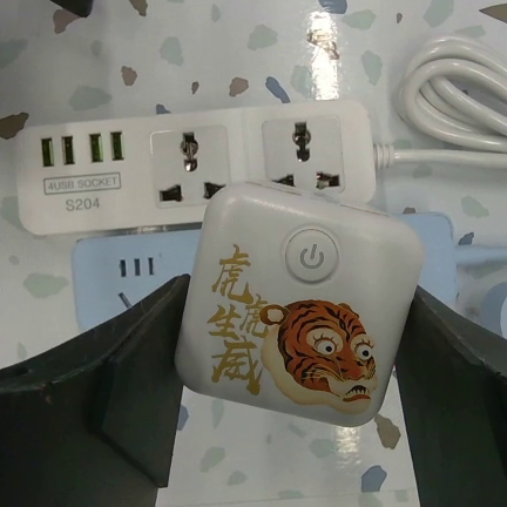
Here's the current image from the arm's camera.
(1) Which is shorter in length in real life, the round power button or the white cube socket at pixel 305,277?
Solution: the round power button
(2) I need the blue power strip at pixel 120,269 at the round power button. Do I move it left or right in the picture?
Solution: right
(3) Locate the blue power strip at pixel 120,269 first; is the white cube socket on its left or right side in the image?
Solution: right
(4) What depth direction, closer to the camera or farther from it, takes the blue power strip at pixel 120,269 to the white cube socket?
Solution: closer
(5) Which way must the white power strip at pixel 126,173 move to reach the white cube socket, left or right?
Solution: right
